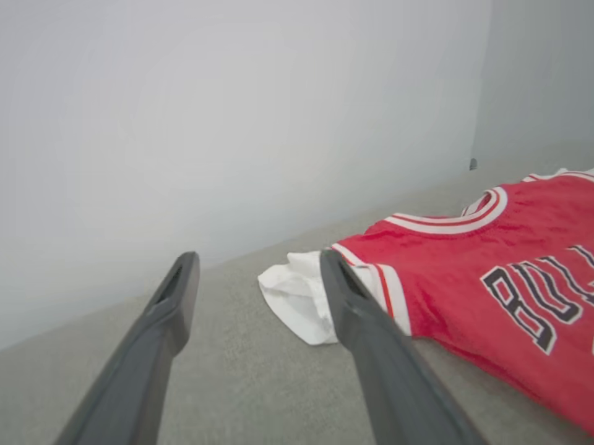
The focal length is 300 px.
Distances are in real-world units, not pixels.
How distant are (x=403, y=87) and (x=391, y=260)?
1.296ft

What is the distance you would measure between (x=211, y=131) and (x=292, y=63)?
6.29 inches

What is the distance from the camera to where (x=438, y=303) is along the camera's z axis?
0.772ft

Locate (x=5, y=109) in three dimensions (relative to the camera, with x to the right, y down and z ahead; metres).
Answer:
(-0.350, -0.136, 0.318)

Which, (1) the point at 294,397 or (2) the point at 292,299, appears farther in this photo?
(2) the point at 292,299

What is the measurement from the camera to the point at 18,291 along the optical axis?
40.7cm

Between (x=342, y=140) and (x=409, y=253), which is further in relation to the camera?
(x=342, y=140)

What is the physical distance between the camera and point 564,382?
18.4cm

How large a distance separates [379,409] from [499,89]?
0.875 meters

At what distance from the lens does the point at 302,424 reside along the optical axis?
200 millimetres

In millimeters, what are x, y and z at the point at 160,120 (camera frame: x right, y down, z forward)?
(-188, -142, 401)

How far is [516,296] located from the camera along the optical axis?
0.816ft

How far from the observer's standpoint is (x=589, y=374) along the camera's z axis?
0.627ft

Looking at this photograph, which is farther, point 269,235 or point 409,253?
point 269,235

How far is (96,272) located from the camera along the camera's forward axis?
0.452 metres

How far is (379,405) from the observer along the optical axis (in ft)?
0.219

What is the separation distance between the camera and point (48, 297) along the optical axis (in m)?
0.431

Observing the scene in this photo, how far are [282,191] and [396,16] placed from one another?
347 millimetres

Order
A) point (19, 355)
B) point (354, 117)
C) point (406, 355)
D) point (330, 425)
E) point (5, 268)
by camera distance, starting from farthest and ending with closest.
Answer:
point (354, 117) → point (5, 268) → point (19, 355) → point (330, 425) → point (406, 355)

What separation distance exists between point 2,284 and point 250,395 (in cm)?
43.4

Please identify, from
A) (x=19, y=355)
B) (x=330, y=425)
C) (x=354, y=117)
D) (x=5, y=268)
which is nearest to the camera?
(x=330, y=425)

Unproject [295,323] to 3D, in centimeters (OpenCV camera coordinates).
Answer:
(-0.2, 8.8, 26.9)

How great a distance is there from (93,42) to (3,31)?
0.093 metres
